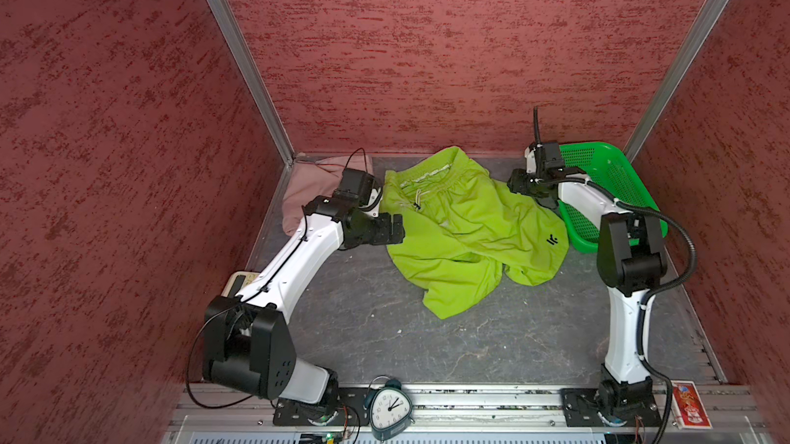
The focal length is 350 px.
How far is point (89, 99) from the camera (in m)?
0.564
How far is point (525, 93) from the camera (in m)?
1.066
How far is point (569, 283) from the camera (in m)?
0.947
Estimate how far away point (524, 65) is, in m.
0.994
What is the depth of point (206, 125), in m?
0.837
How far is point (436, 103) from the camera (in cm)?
109.1
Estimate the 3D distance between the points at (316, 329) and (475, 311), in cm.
39.1
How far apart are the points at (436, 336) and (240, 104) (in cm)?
81.5
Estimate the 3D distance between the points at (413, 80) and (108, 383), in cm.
91.3
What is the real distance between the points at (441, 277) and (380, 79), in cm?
58.5
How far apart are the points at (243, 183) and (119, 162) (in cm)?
38.2
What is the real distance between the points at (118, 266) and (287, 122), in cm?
65.6
